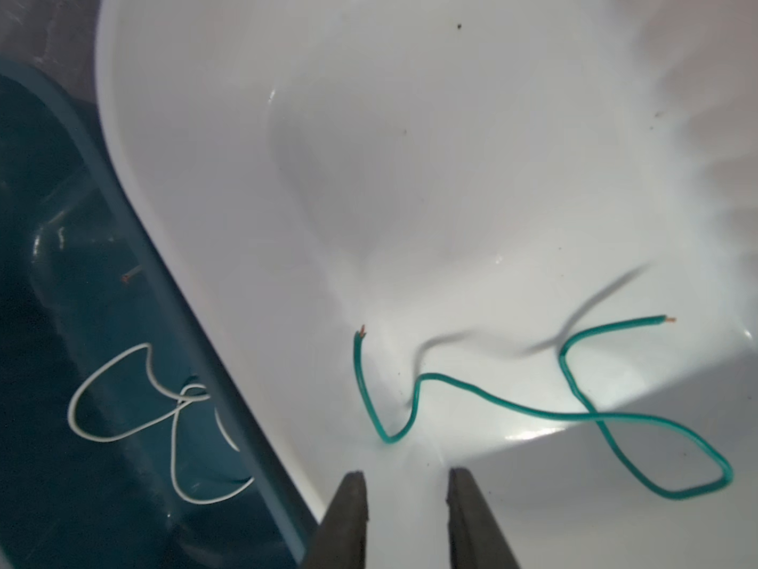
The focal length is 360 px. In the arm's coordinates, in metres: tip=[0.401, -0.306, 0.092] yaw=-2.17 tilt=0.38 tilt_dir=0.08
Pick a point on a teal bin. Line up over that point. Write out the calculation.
Teal bin: at (15, 239)
Where the gripper would land: (435, 382)
Gap right in the image ≈ -0.229 m
Gap up in the image ≈ 0.058 m
Image right, in the arm's axes = (cos(yaw), sin(yaw)) = (cos(-2.17), sin(-2.17)) = (-0.564, -0.826)
Image up, in the arm's axes = (-sin(yaw), cos(yaw)) = (0.826, -0.564)
Move = gap right × image right + gap up × image up = -0.229 × (-0.564, -0.826) + 0.058 × (0.826, -0.564) = (0.177, 0.156) m
Goal = tip + move = (0.401, -0.306) + (0.177, 0.156) = (0.578, -0.150) m
Length of the move = √(0.177² + 0.156²) = 0.236 m
Lined up to begin with (within 0.02 m)? 0.236 ≥ 0.02, so no
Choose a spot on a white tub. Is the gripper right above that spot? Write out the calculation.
White tub: at (480, 164)
Where the gripper would land: (435, 382)
Gap right in the image ≈ 0.016 m
Gap up in the image ≈ 0.088 m
Image right, in the arm's axes = (cos(yaw), sin(yaw)) = (cos(-2.17), sin(-2.17)) = (-0.564, -0.826)
Image up, in the arm's axes = (-sin(yaw), cos(yaw)) = (0.826, -0.564)
Move = gap right × image right + gap up × image up = 0.016 × (-0.564, -0.826) + 0.088 × (0.826, -0.564) = (0.064, -0.063) m
Goal = tip + move = (0.401, -0.306) + (0.064, -0.063) = (0.465, -0.369) m
Length of the move = √(0.064² + (-0.063)²) = 0.090 m
Lined up (within 0.02 m)? 0.090 ≥ 0.02, so no
